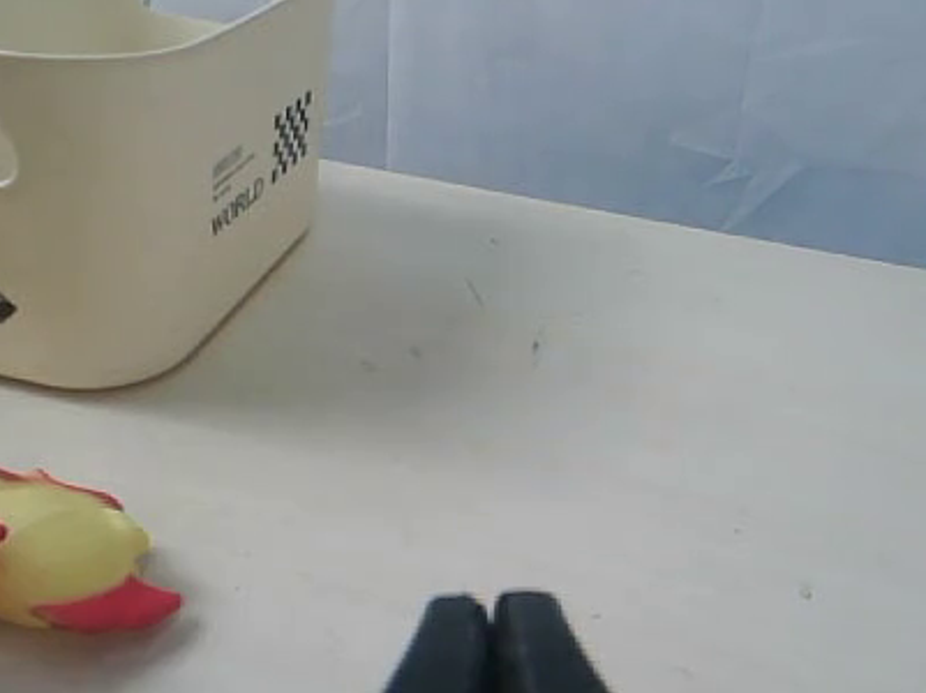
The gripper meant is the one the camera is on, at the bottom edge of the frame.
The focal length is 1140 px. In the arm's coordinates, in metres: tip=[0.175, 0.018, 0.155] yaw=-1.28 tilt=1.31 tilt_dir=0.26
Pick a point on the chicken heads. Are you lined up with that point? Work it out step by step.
Chicken heads: pixel (19, 553)
Going straight down, the gripper lands: below the image
Error right in the image ≈ -0.117 m
Error up in the image ≈ 0.158 m
Image right, in the arm's axes = (cos(yaw), sin(yaw)) = (cos(-1.28), sin(-1.28)) = (0.287, -0.958)
Image up, in the arm's axes = (-sin(yaw), cos(yaw)) = (0.958, 0.287)
Move = error right × image right + error up × image up = -0.117 × (0.287, -0.958) + 0.158 × (0.958, 0.287) = (0.118, 0.157) m
Goal = tip + move = (0.175, 0.018) + (0.118, 0.157) = (0.293, 0.175) m
Length of the move = √(0.118² + 0.157²) = 0.196 m
Lined up (within 0.02 m)? 0.196 ≥ 0.02, so no
